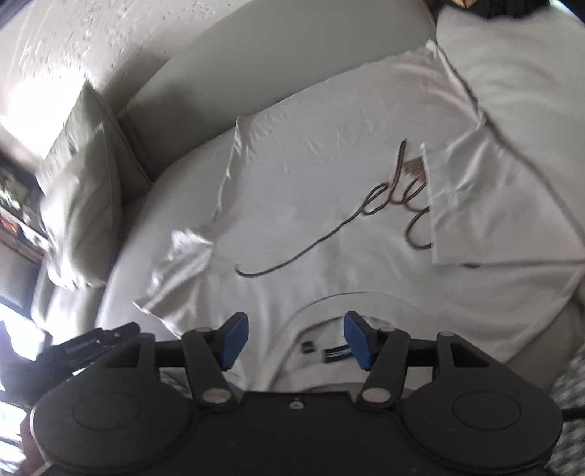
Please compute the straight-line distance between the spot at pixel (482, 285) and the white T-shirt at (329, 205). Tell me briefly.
Just about 0.175 m.
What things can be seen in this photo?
A pale shirt is spread on a grey padded seat with cushions, with a black gripper in front.
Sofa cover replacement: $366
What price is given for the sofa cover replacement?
The sofa cover replacement is priced at $366.
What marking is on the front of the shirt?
A dark, looping line
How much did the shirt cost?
Can't tell from the photo.
